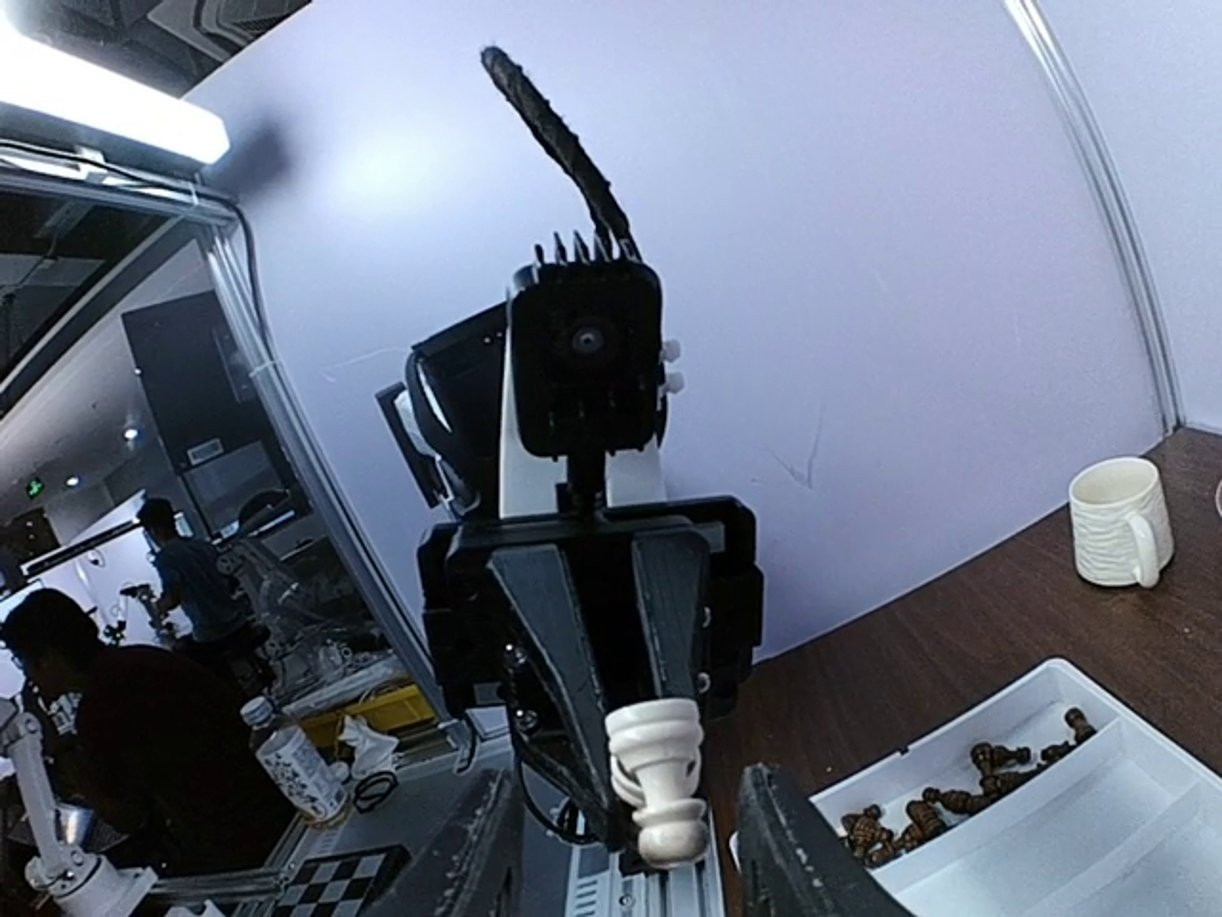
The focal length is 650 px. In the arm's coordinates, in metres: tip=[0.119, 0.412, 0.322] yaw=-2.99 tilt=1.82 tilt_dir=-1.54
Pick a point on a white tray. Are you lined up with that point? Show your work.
White tray: pixel (1114, 835)
Where the gripper would land, going straight down: (637, 810)
Error right in the image ≈ 0.178 m
Error up in the image ≈ 0.145 m (as if seen from straight overhead; perspective puts the point's pixel below the landing spot)
Image right, in the arm's axes = (cos(yaw), sin(yaw)) = (cos(-2.99), sin(-2.99)) = (-0.989, -0.151)
Image up, in the arm's axes = (-sin(yaw), cos(yaw)) = (0.151, -0.989)
Move = error right × image right + error up × image up = 0.178 × (-0.989, -0.151) + 0.145 × (0.151, -0.989) = (-0.154, -0.170) m
New position = tip + move = (0.119, 0.412) + (-0.154, -0.170) = (-0.035, 0.242) m
Length of the move = √((-0.154)² + (-0.170)²) = 0.229 m
Lined up (within 0.02 m)? 0.229 ≥ 0.02, so no
